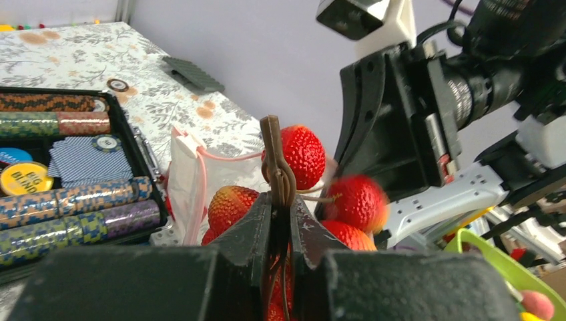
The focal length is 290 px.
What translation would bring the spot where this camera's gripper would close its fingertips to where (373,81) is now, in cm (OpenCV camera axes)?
(6.2, -7.3, 4.2)

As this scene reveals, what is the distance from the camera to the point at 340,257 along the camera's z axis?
33 millimetres

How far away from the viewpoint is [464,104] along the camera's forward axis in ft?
0.66

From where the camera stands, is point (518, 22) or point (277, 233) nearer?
point (277, 233)

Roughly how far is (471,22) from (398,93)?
0.295ft

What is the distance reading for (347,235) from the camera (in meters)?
0.15

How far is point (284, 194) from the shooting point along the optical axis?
4.75 inches

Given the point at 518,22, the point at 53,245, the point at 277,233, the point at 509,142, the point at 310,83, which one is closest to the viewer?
the point at 277,233

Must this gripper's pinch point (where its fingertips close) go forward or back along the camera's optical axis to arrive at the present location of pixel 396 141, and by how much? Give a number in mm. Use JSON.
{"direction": "forward", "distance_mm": 52}

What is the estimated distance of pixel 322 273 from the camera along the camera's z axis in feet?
0.11

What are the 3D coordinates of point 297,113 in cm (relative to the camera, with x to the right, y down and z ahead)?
(3.4, -13.3, 76.6)

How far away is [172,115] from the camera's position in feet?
2.02

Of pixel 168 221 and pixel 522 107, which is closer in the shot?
pixel 522 107

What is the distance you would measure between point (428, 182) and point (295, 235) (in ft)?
0.49

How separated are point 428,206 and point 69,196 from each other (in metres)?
0.49

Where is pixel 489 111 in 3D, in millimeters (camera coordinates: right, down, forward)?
(162, -41, 224)

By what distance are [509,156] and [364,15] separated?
0.39m

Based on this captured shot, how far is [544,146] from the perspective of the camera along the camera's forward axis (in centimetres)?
35.7

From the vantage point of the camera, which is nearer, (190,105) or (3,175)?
(3,175)

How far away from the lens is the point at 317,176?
0.16m

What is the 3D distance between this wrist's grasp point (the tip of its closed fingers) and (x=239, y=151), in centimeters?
50.5

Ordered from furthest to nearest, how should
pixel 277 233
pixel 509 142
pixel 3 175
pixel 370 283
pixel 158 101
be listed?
pixel 158 101 → pixel 509 142 → pixel 3 175 → pixel 277 233 → pixel 370 283

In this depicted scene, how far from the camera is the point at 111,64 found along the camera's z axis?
62.9cm

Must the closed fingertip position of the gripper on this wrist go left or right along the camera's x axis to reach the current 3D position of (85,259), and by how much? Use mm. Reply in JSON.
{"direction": "left", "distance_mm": 21}

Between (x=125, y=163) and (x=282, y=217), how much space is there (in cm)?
41.1

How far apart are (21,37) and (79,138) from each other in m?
0.31

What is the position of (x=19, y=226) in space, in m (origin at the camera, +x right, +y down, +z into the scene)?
(-0.298, 0.071, 0.319)
